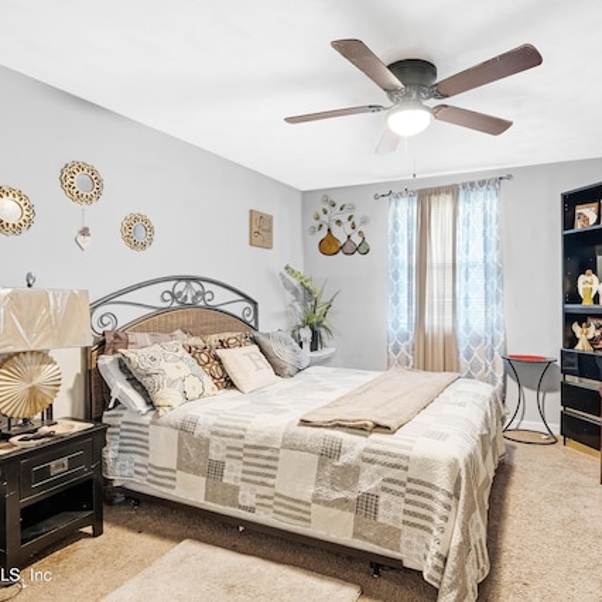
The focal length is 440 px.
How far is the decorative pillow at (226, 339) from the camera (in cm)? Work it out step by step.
Endpoints: (202, 341), (251, 337)
Real size ~ 38.3 cm
Size in pixels = sqrt((251 - 202)**2 + (341 - 337)**2) = 49 px
Distance from the camera = focal length * real size / size in pixels = 440 * 38.3 / 49 = 343.9 cm
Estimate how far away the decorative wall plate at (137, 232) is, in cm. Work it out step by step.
Endpoints: (137, 212), (137, 251)
Real size ~ 28.3 cm
Size in pixels = 251 - 212 = 39 px
Distance from the camera = focal length * real size / size in pixels = 440 * 28.3 / 39 = 319.3 cm
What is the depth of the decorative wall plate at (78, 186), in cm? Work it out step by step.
Endpoints: (81, 161), (81, 206)
Real size ~ 28.8 cm
Size in pixels = 206 - 161 = 45 px
Distance from the camera = focal length * real size / size in pixels = 440 * 28.8 / 45 = 281.6 cm
